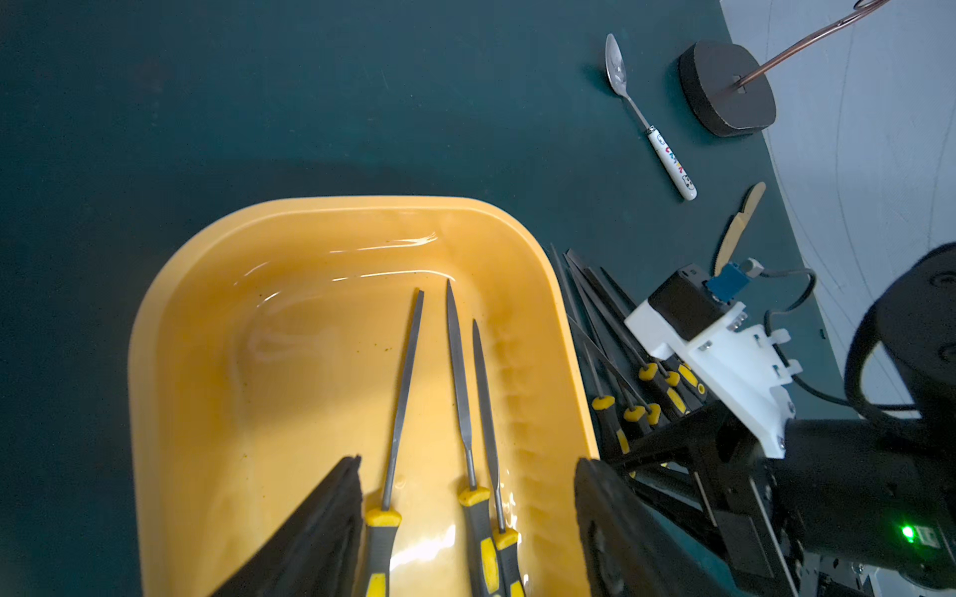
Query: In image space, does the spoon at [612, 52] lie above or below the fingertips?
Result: above
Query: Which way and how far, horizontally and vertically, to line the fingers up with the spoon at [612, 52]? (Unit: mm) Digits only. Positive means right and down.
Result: (139, -136)
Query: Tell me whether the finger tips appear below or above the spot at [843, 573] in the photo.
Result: above
